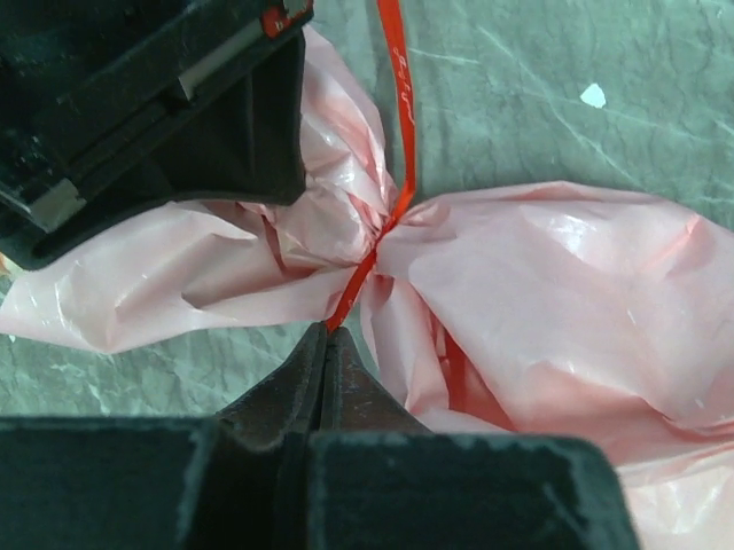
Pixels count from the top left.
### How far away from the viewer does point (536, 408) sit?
Approximately 6.5 in.

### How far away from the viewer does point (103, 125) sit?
Approximately 3.8 in.

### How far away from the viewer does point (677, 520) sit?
Approximately 6.4 in.

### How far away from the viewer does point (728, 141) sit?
Approximately 7.9 in.

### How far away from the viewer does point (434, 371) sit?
Approximately 6.7 in.

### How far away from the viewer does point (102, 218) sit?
Approximately 4.7 in.

